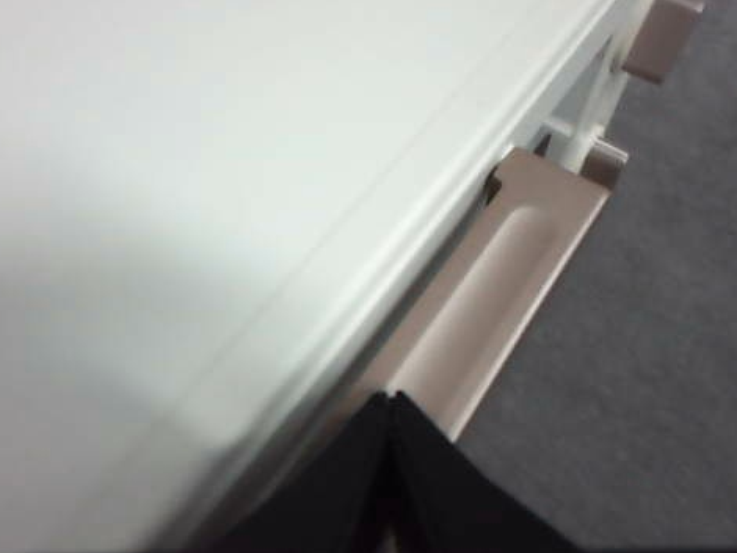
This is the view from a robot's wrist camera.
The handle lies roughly two inches from the fingertips.
